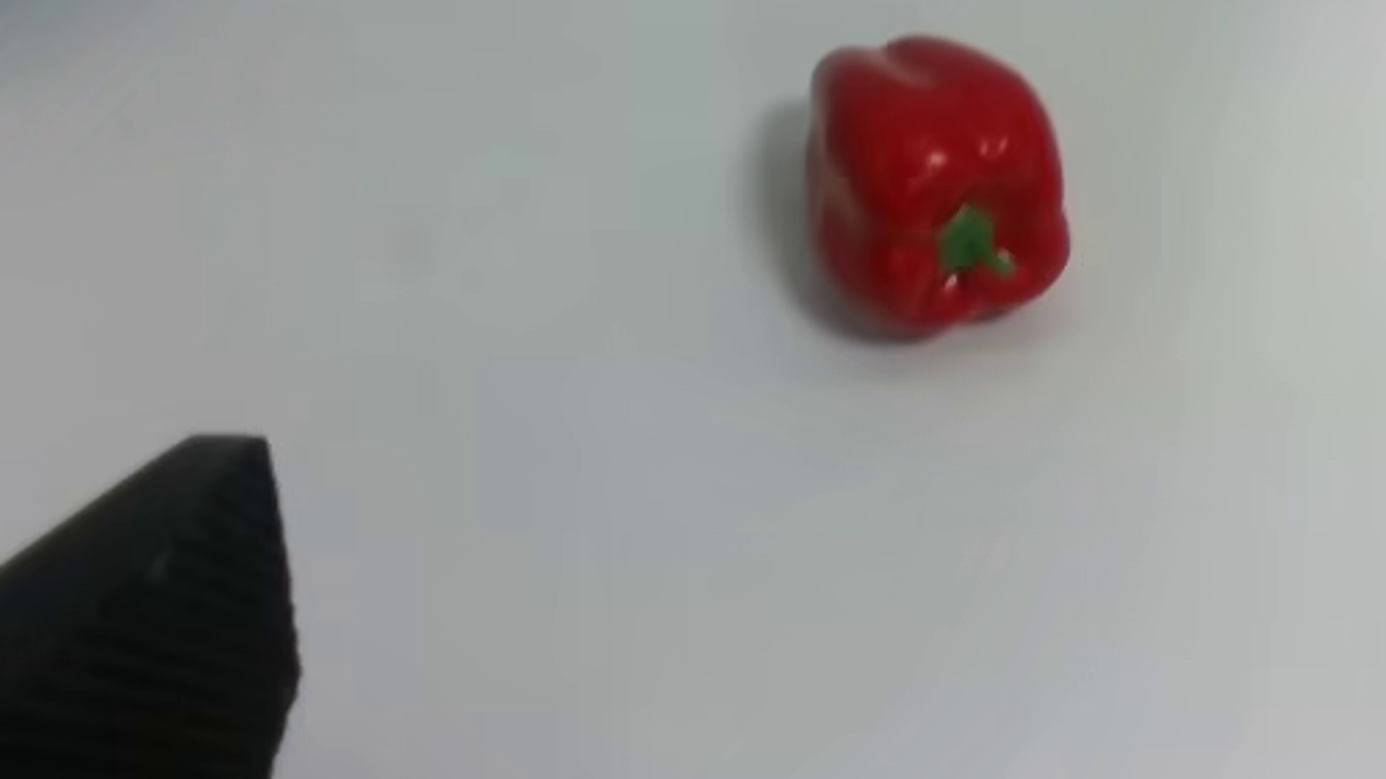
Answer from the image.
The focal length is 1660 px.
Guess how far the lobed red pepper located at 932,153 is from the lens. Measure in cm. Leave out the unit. 44.5
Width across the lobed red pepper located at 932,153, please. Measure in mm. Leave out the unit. 71
